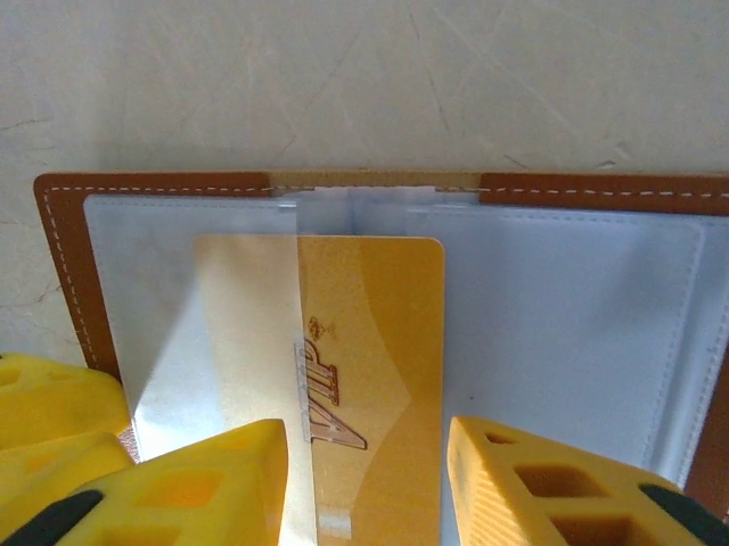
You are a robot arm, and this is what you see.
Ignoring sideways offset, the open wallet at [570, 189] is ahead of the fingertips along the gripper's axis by 15 mm.
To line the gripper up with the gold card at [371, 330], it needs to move 1 mm right.
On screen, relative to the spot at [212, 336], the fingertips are lower.
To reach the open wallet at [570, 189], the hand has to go right.
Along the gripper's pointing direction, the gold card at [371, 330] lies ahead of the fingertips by 12 mm.
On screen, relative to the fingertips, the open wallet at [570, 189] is higher.
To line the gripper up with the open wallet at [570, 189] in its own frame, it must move 50 mm up.
